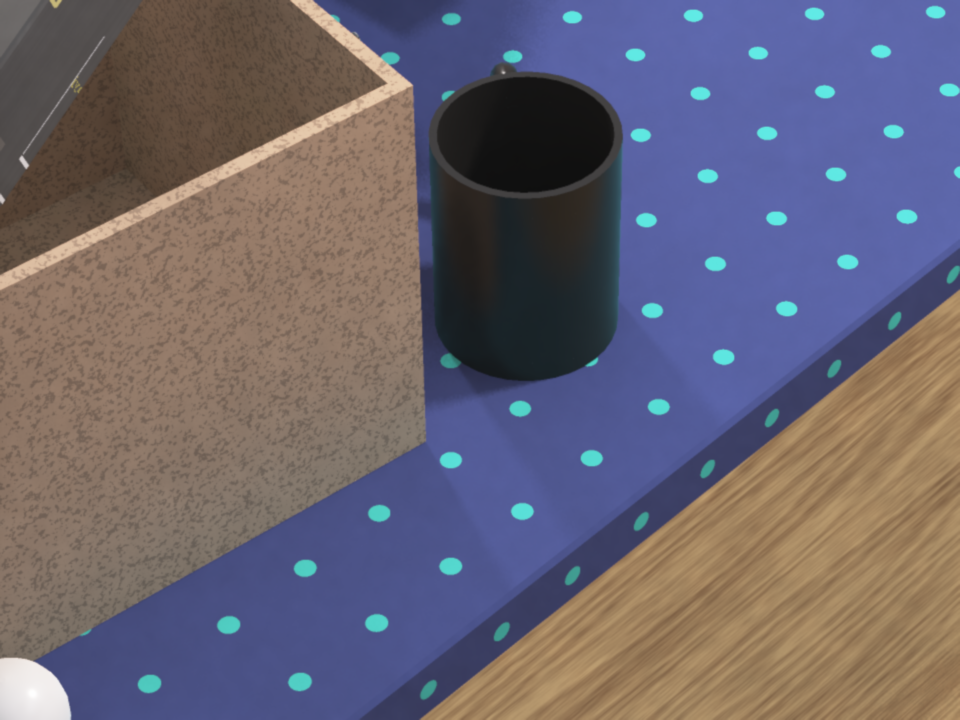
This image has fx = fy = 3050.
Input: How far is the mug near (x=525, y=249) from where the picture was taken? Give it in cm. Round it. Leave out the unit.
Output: 110
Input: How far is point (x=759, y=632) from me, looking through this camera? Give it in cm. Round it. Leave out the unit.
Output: 203
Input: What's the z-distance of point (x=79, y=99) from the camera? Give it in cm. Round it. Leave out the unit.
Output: 119
